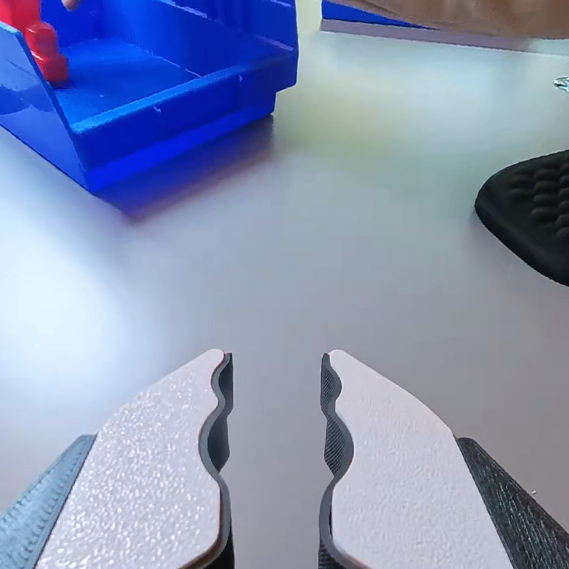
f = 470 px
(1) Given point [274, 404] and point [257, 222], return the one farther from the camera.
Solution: point [257, 222]
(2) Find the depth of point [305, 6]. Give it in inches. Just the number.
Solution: 27.8
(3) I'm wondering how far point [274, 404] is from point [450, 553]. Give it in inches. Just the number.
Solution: 6.6
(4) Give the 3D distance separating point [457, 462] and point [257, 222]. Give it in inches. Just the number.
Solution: 10.7
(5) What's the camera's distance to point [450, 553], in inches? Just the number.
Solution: 2.5
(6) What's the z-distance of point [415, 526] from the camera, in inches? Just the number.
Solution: 2.7
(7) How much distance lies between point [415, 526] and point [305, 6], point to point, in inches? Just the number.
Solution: 29.3
